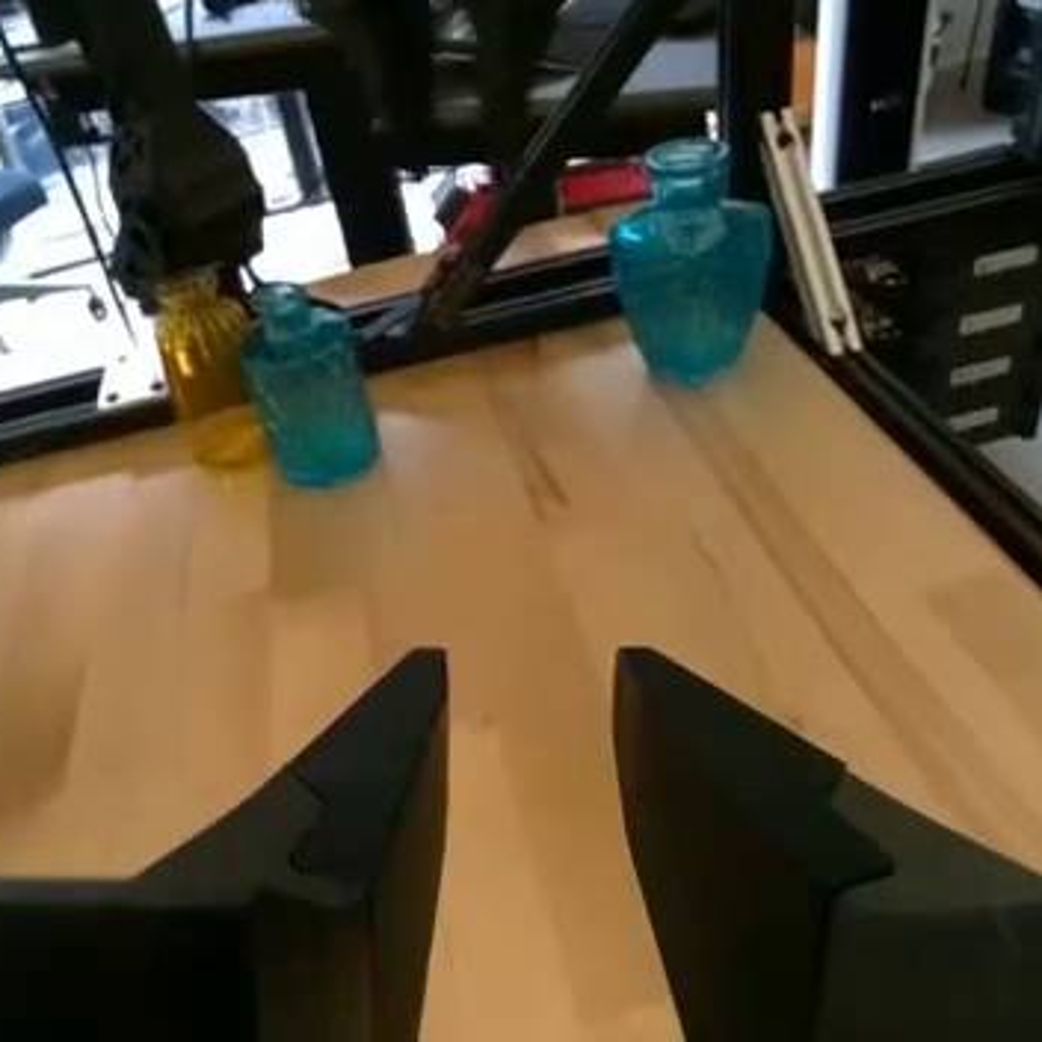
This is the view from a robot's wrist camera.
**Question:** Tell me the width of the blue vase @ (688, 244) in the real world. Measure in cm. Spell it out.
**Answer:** Eight centimetres

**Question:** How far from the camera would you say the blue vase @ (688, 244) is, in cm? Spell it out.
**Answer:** Fifty-one centimetres

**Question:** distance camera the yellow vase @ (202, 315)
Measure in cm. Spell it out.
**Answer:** Fifty-four centimetres

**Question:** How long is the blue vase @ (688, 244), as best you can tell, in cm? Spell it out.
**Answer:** Thirteen centimetres

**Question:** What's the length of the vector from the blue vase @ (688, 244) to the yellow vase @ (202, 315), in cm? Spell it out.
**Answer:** Twenty-seven centimetres

